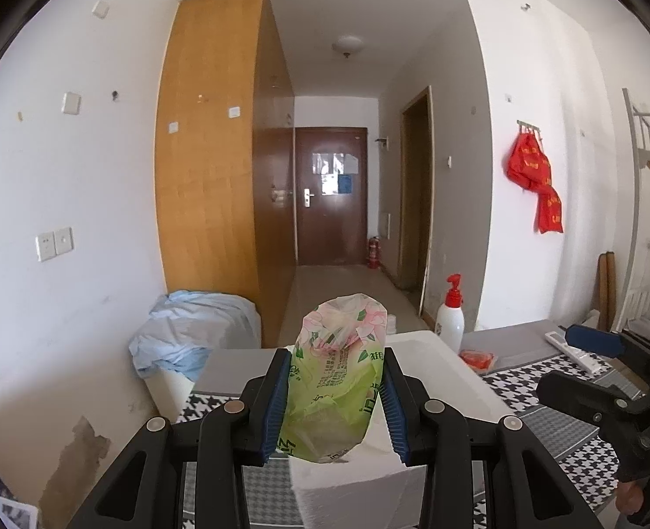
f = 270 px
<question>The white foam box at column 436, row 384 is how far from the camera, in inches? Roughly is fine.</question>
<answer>It's 10 inches away.</answer>
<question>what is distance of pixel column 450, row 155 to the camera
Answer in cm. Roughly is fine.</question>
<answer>Estimated at 167 centimetres.</answer>
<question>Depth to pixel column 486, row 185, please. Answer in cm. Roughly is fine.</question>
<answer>Close to 128 centimetres.</answer>
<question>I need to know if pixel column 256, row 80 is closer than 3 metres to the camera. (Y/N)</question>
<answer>Y.</answer>
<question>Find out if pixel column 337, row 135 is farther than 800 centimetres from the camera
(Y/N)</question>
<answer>N.</answer>
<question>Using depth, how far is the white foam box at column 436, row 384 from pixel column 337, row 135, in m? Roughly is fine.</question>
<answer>Close to 3.85 metres.</answer>
